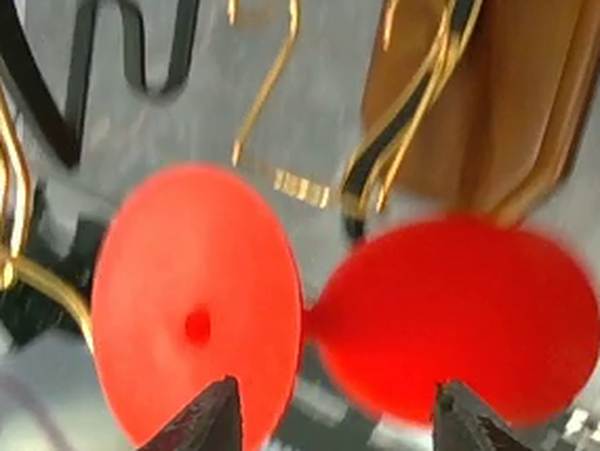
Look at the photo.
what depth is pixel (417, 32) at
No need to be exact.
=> 46 cm
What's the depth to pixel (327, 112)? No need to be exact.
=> 53 cm
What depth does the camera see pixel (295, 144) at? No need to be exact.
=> 55 cm
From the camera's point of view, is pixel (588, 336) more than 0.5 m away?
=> no
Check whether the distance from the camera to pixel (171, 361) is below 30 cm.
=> yes
